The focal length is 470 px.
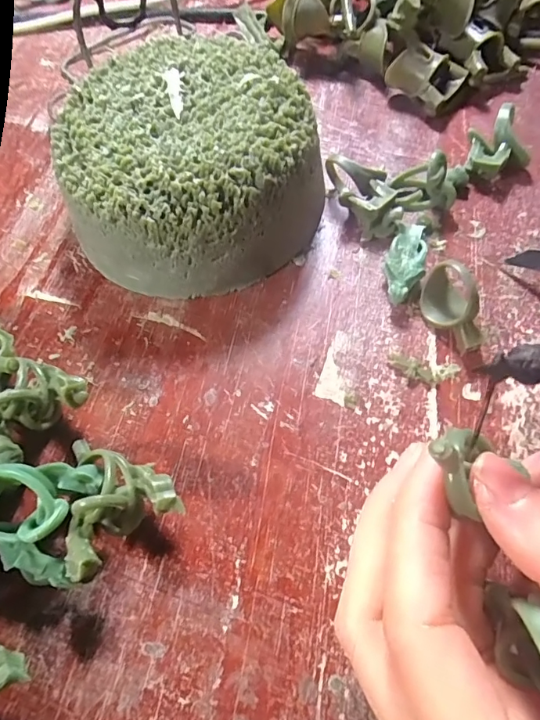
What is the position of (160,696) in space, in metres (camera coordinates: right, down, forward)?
(-0.032, 0.097, 0.136)

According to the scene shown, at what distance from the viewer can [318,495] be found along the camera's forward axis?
15.9cm

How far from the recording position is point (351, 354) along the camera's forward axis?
7.14 inches

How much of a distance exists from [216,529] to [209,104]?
6.08 inches

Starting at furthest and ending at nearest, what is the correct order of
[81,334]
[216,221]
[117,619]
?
1. [81,334]
2. [216,221]
3. [117,619]

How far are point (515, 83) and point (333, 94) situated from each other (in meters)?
0.094

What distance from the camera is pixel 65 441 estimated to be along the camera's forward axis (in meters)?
0.171

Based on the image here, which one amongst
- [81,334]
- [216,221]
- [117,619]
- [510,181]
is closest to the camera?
[117,619]

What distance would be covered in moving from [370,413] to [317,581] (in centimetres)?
5.9

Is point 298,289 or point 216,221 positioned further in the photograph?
point 298,289

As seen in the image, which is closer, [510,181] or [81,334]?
[81,334]

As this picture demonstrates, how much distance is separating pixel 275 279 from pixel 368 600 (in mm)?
126

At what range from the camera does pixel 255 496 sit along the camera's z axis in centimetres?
16.0

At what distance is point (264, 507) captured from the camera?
0.158 metres

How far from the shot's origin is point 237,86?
0.596ft

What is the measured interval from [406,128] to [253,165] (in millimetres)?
111

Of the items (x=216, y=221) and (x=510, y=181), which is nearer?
(x=216, y=221)

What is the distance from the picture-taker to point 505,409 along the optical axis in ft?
0.554

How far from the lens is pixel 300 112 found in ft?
0.588

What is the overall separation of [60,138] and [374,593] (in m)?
0.189

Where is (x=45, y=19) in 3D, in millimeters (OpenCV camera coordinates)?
(-131, -199, 275)

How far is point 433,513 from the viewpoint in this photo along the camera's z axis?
10.8 cm

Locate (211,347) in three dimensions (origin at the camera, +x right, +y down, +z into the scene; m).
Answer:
(-0.023, -0.005, 0.185)
